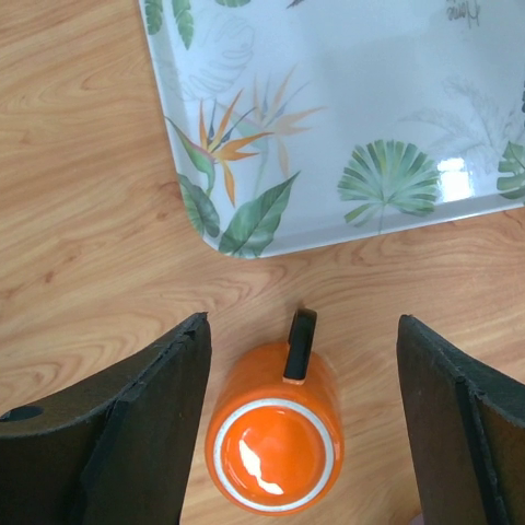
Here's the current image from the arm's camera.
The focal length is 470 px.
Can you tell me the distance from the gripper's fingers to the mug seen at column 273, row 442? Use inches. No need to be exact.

6

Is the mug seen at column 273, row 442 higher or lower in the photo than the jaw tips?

lower

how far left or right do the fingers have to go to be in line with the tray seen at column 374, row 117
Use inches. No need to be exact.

right 2

